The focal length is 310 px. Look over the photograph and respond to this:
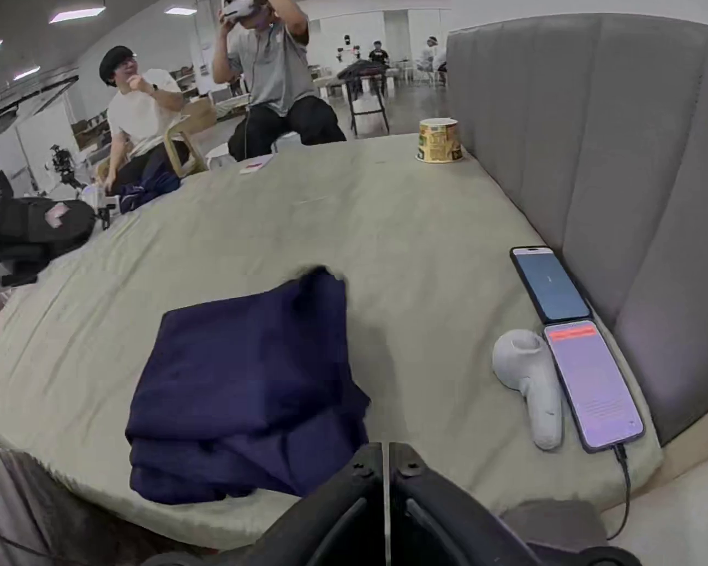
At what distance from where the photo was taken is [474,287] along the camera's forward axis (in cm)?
40.3

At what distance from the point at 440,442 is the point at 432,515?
0.747ft

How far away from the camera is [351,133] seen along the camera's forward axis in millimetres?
3266

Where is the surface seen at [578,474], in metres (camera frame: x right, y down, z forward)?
(0.202, 0.172, 0.194)

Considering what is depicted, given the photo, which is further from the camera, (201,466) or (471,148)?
(471,148)

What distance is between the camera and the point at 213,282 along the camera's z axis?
0.512 m

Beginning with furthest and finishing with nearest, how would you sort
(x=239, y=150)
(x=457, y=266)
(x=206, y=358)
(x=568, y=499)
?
(x=239, y=150)
(x=457, y=266)
(x=206, y=358)
(x=568, y=499)

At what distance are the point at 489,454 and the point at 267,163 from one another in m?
1.044

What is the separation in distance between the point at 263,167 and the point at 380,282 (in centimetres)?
74.7

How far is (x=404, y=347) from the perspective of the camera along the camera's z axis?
34.7 centimetres

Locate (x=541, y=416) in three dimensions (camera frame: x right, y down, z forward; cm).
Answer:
(17.0, 12.0, 23.0)

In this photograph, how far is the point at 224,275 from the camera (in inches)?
20.48

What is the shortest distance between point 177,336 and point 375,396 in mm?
247

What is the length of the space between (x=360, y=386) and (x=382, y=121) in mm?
3180

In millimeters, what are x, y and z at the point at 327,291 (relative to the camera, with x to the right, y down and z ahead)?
(-31, 9, 357)

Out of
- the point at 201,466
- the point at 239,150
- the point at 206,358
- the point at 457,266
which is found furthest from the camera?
the point at 239,150

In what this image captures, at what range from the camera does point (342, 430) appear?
23.6cm

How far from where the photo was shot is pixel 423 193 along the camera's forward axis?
641 millimetres

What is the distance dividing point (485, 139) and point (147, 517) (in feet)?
3.070

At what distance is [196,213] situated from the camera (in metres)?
0.782

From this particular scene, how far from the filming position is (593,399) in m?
0.237

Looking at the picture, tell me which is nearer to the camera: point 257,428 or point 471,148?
point 257,428

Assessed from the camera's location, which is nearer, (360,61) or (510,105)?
(510,105)
